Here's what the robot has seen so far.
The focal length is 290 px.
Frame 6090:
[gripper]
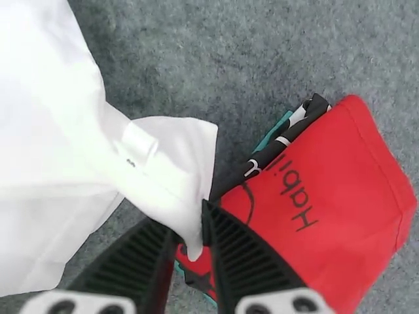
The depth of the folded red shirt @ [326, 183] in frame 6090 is twenty centimetres.
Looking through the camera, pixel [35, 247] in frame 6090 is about seventeen centimetres away.
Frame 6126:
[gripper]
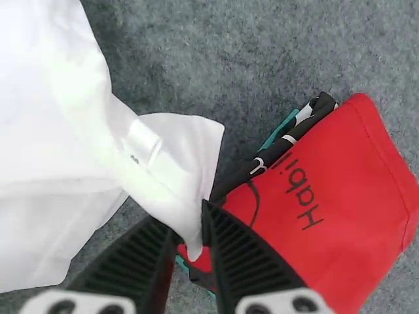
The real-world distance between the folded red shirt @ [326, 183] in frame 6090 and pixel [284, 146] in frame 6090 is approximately four centimetres.
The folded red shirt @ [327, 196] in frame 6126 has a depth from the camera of twenty centimetres.
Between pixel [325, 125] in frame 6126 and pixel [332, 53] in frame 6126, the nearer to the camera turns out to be pixel [325, 125] in frame 6126.
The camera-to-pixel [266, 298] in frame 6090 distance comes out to seven centimetres.
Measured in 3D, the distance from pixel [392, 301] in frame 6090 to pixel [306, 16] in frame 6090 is thirty-four centimetres.
